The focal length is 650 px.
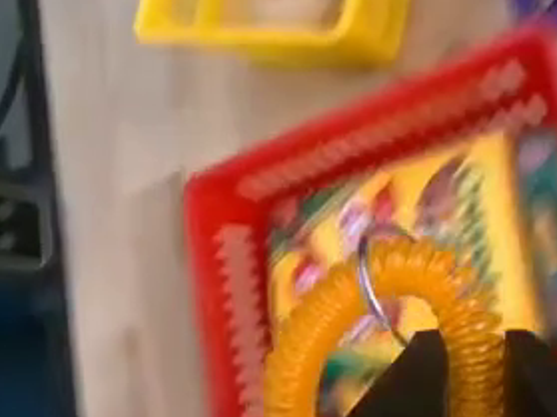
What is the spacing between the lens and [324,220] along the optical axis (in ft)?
0.810

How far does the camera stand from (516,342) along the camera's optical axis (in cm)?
9.3

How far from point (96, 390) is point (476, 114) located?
0.823 ft

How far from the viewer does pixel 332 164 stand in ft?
0.822

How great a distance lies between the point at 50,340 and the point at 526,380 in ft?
1.158

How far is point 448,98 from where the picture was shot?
0.714 ft

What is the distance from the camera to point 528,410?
76mm

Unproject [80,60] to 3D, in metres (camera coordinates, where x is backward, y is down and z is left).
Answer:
(-0.425, -0.087, 0.113)

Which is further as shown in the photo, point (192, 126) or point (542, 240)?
point (192, 126)

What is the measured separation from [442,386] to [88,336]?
322mm

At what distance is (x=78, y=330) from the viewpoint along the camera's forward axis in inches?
14.96

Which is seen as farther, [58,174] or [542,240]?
[58,174]

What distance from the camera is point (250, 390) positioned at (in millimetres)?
248

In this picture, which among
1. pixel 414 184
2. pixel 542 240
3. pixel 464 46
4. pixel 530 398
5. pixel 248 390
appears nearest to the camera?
pixel 530 398

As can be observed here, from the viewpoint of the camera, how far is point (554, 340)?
0.194 metres

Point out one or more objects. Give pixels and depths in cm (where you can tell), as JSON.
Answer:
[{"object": "metal ring", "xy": [368, 286]}, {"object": "yellow coil keyring", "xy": [370, 364]}, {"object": "red basket", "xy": [224, 244], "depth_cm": 26.5}]

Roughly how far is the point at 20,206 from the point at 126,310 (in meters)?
0.084

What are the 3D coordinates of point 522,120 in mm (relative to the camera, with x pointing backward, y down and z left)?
(-215, -31, -84)
